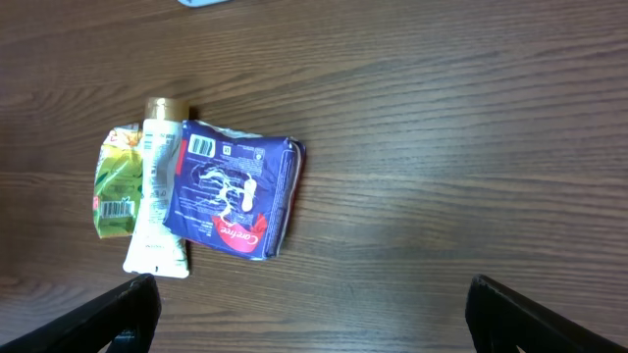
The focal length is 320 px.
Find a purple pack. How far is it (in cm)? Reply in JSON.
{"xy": [238, 167], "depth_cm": 31.6}
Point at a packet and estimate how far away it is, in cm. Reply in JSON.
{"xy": [119, 167], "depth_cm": 36.5}
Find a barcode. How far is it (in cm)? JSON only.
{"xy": [114, 209], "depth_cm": 36.6}
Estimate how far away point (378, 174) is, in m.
0.334
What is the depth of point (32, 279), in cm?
47.4
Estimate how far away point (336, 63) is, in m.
0.352
